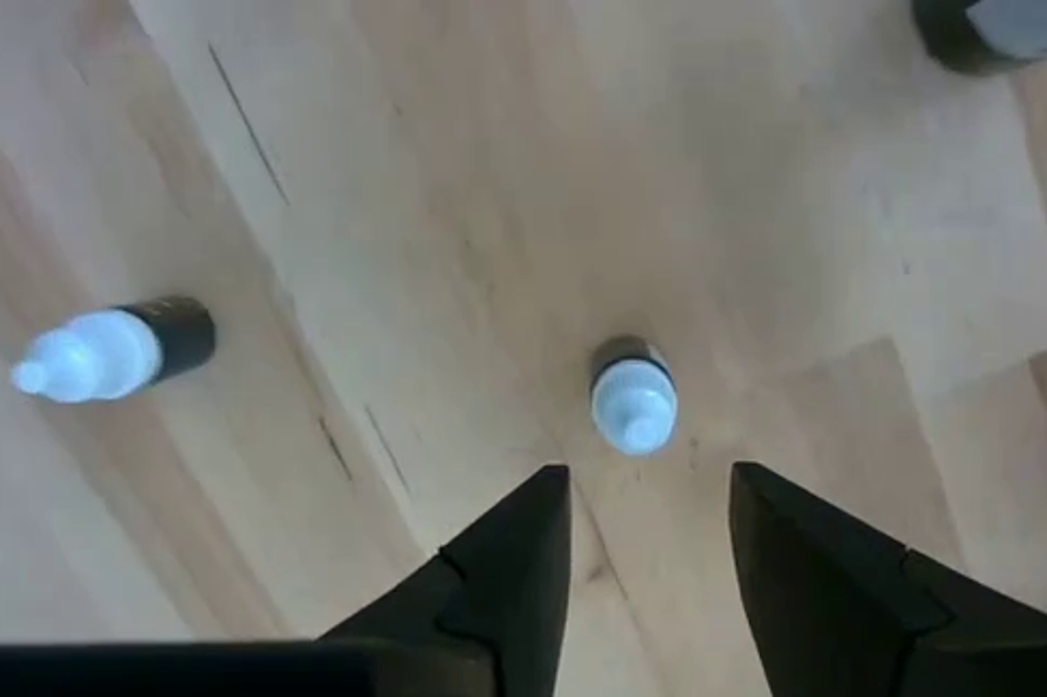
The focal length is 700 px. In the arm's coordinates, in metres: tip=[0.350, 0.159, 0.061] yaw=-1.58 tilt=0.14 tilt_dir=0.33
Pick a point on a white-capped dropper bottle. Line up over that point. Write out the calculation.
White-capped dropper bottle: at (631, 402)
Where the gripper would land: (659, 448)
Offset right in the image ~ -0.006 m
Offset up in the image ~ 0.009 m
Image right, in the arm's axes = (cos(yaw), sin(yaw)) = (cos(-1.58), sin(-1.58)) = (-0.009, -1.000)
Image up, in the arm's axes = (-sin(yaw), cos(yaw)) = (1.000, -0.009)
Move = offset right * image right + offset up * image up = -0.006 * (-0.009, -1.000) + 0.009 * (1.000, -0.009) = (0.009, 0.006) m
Goal = tip + move = (0.350, 0.159) + (0.009, 0.006) = (0.359, 0.165) m
Distance to move = sqrt(0.009**2 + 0.006**2) = 0.011 m
Lined up to begin with (within 0.02 m)? 0.011 < 0.02, so yes
